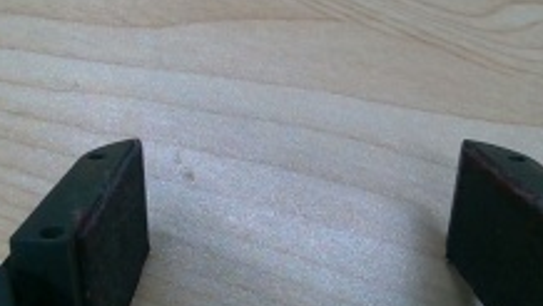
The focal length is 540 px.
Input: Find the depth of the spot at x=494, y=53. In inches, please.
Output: About 5.4 inches.
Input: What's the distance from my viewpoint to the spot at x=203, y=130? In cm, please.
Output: About 12.2 centimeters.
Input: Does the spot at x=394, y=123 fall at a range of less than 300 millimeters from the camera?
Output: Yes.
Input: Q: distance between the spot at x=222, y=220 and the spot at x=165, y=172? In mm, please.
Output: About 17 millimeters.
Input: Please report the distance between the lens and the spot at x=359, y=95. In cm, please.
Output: About 12.8 centimeters.
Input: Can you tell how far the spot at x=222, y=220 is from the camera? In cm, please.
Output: About 11.2 centimeters.
